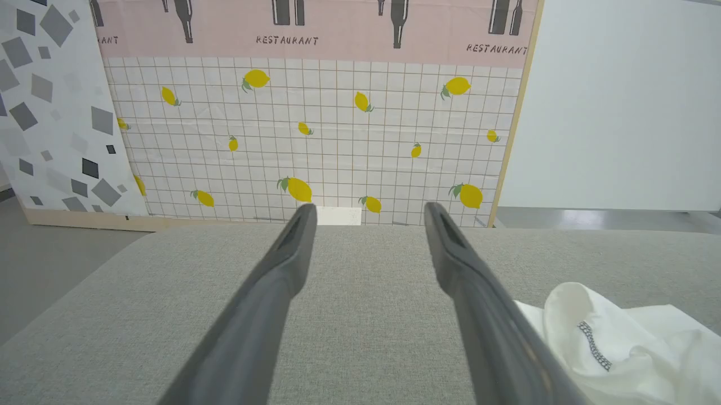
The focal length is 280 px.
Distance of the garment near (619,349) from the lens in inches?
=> Looks like 8.4 in.
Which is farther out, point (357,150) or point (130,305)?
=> Point (357,150) is farther.
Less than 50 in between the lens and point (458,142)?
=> Yep
